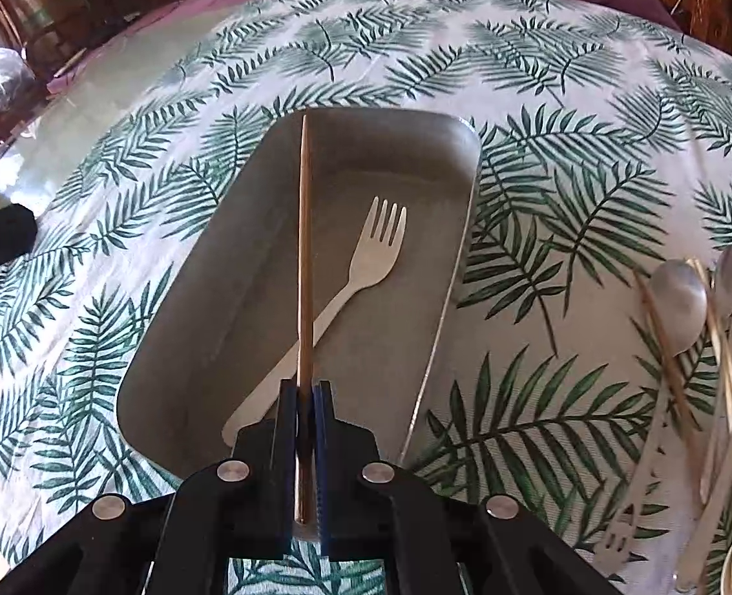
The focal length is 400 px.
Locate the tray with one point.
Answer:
(458, 247)

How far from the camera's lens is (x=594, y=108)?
10.45 inches

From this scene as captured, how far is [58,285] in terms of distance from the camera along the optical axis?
26.4 cm

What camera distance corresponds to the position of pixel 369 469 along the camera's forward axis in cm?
8.1

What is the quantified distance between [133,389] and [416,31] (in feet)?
1.386

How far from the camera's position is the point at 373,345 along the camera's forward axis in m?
0.196

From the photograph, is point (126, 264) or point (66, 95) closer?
point (126, 264)

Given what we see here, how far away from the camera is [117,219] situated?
286mm

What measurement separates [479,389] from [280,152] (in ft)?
0.568

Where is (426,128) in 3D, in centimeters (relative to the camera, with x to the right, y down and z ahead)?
(3.6, -9.3, 20.7)

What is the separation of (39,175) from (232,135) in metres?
0.332

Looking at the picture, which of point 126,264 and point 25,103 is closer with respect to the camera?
point 126,264

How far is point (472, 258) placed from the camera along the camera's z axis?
0.215 metres

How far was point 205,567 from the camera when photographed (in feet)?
0.166

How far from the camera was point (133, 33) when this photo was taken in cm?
63.9

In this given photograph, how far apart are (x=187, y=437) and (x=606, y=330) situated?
0.733 ft

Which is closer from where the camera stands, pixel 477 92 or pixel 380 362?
pixel 380 362

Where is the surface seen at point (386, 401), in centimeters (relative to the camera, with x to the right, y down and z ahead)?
(1.0, 4.8, 18.2)
